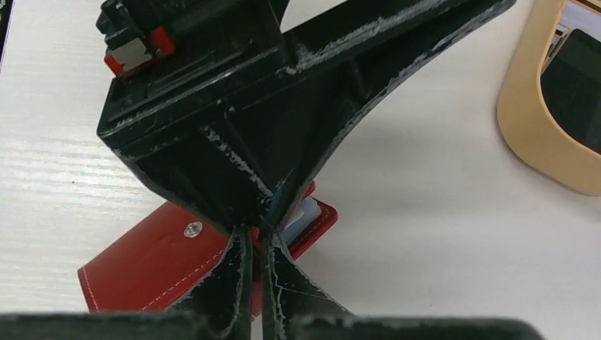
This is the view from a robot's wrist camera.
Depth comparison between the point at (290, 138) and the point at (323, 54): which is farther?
the point at (290, 138)

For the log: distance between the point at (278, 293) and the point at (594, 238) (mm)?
About 262 millimetres.

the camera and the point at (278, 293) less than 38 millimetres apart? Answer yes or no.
No.

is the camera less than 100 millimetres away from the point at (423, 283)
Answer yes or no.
No.

